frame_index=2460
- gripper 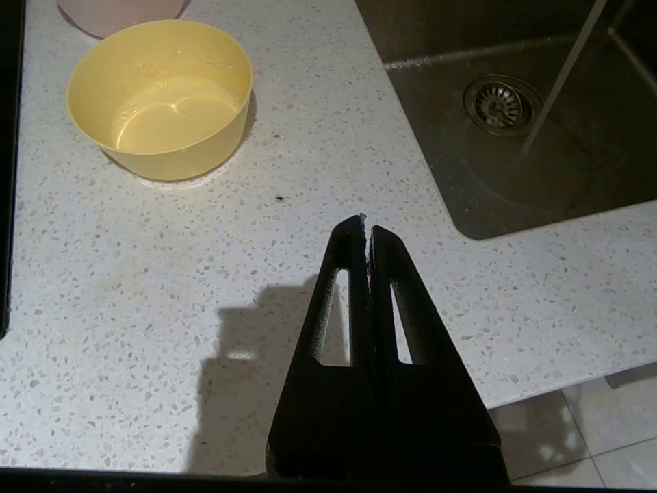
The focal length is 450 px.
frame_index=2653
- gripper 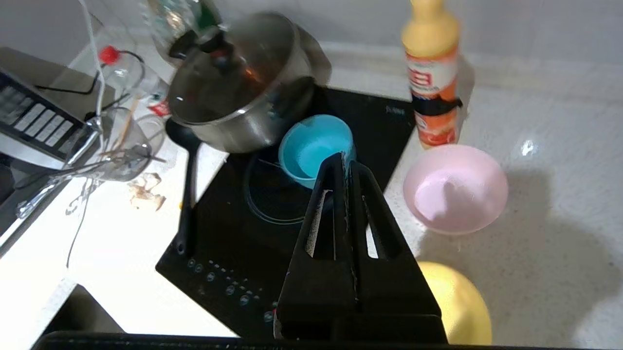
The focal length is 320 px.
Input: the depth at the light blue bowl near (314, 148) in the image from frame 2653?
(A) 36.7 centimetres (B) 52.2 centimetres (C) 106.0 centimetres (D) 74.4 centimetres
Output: B
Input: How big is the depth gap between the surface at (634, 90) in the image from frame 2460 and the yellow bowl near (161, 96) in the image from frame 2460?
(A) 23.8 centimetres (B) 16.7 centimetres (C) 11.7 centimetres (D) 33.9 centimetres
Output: D
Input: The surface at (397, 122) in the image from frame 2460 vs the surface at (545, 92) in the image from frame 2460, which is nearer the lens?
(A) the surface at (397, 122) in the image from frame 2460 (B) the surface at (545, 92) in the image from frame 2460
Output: A
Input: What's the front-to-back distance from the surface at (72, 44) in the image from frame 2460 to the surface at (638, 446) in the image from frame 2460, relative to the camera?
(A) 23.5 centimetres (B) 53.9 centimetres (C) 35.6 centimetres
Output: B
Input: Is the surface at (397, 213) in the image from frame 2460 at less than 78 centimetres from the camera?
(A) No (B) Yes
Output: B
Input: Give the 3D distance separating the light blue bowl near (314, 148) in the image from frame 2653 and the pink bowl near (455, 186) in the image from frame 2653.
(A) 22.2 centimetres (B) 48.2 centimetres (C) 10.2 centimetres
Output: A
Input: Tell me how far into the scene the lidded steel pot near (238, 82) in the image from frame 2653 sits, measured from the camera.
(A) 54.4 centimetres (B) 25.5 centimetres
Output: A
